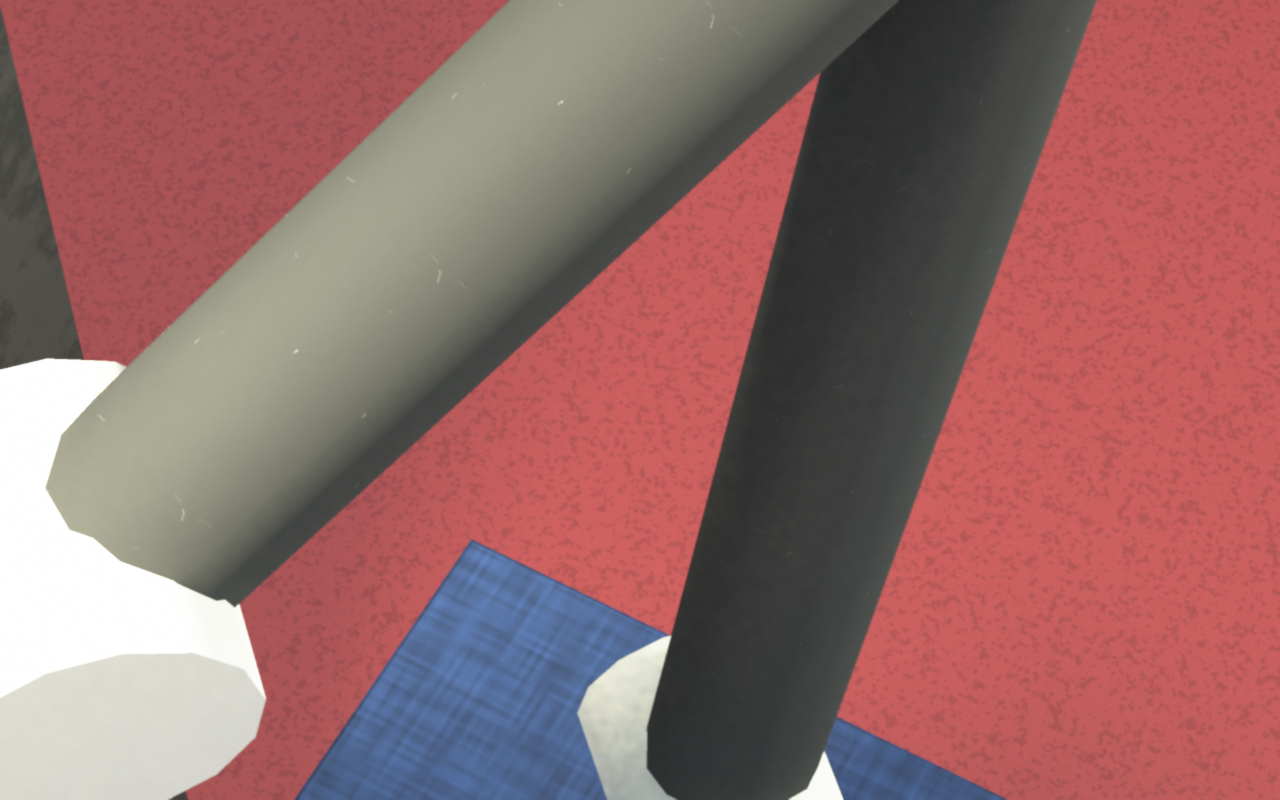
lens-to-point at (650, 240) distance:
248 centimetres
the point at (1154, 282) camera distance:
246 centimetres
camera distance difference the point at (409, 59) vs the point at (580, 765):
138 centimetres
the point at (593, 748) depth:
104 centimetres
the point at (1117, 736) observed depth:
224 centimetres
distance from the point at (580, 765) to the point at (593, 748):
16 centimetres
